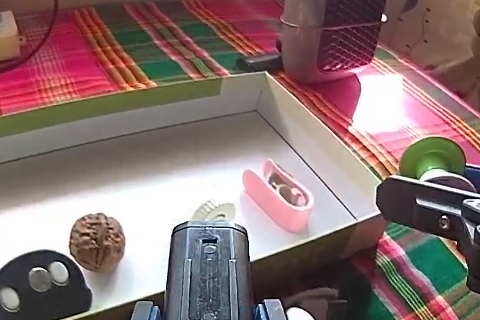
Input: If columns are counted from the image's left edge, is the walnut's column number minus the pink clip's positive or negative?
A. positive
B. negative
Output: B. negative
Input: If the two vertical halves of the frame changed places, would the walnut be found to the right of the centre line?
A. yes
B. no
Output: A. yes
